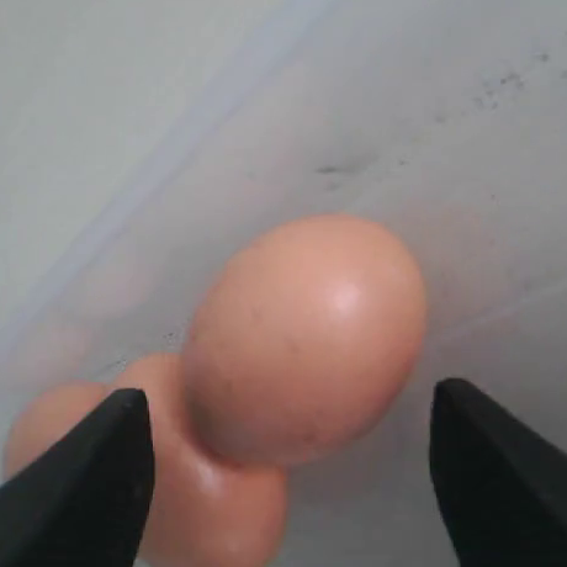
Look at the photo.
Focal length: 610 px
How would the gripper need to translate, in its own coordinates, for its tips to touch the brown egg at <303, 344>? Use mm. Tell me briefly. I'd say 2 mm to the right, 21 mm up and 4 mm back.
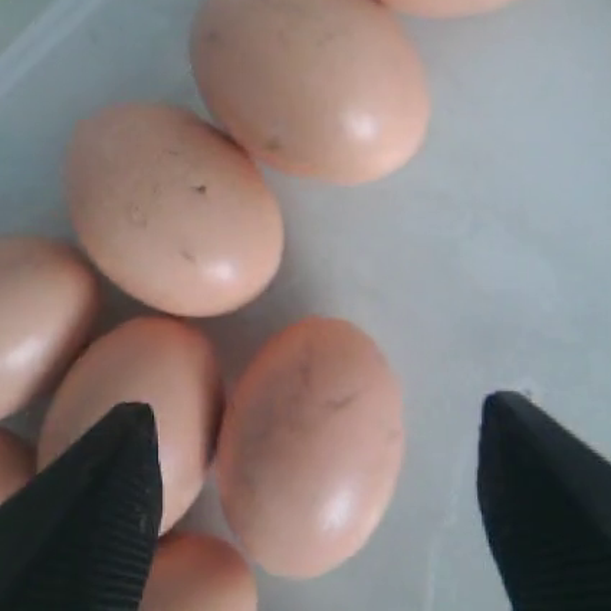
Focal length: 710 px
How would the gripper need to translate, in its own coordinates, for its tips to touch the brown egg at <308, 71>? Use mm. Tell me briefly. I'd say 1 mm to the left, 57 mm up and 53 mm forward.
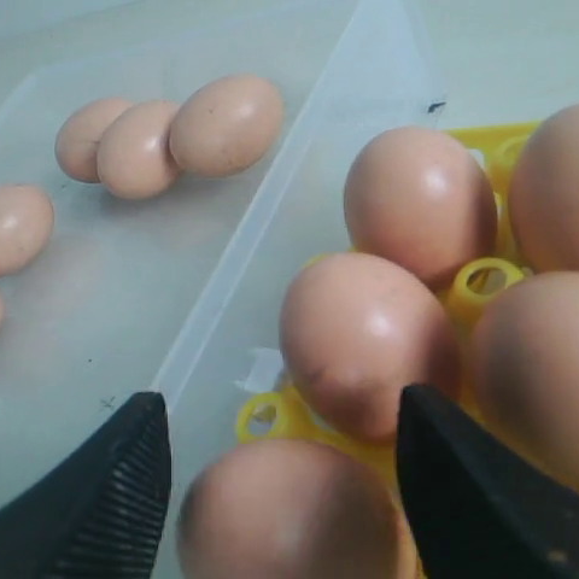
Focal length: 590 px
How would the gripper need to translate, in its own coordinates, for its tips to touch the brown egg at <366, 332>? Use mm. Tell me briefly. I'd say 18 mm to the right, 17 mm up and 12 mm forward.
